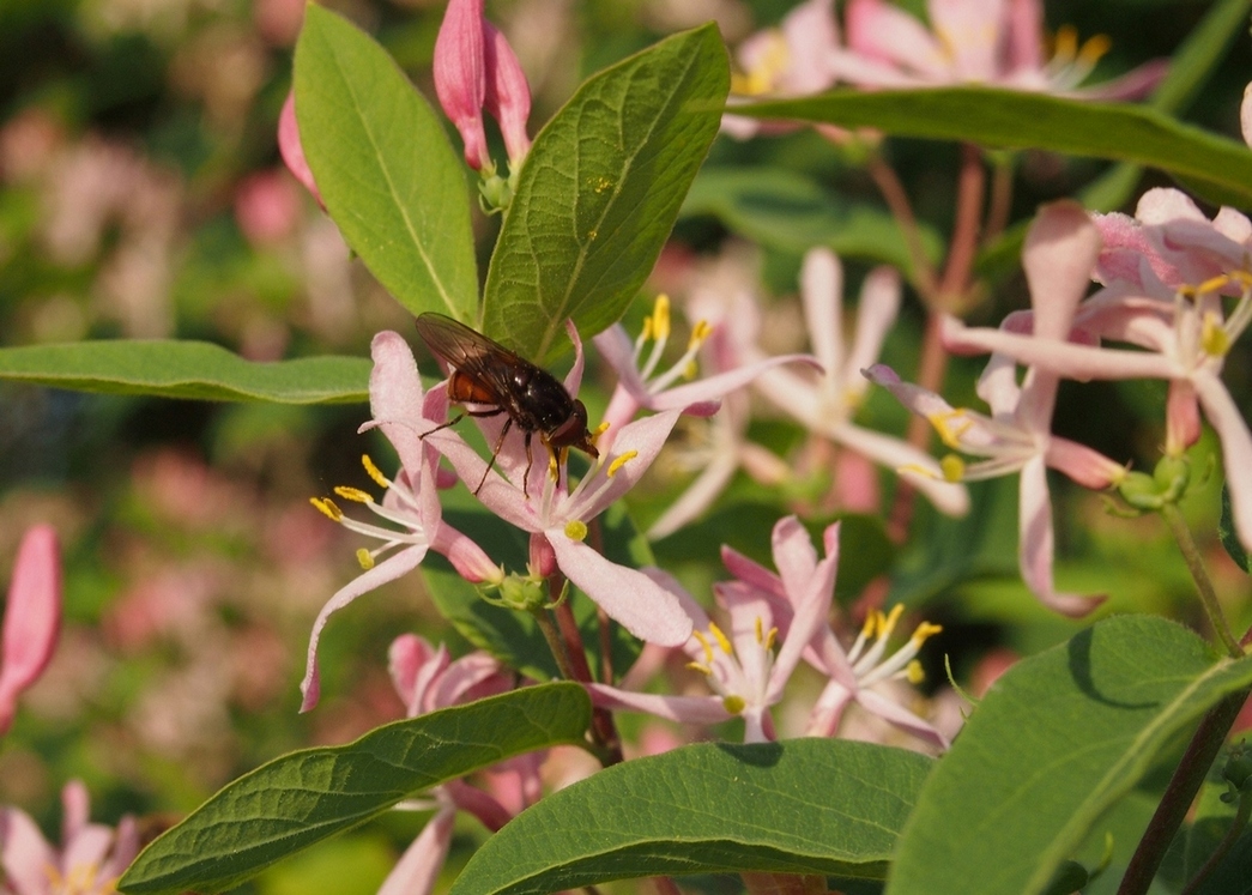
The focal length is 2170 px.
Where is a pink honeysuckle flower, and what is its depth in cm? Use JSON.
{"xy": [1027, 400], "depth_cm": 9.4}
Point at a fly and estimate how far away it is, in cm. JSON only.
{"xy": [506, 391], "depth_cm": 10.1}
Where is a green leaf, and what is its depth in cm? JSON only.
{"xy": [605, 193], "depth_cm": 9.6}
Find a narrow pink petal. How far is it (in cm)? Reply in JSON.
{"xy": [721, 385], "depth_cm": 11.0}
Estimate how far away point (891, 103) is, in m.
0.087
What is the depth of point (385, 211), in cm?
10.8
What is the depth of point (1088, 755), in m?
0.084
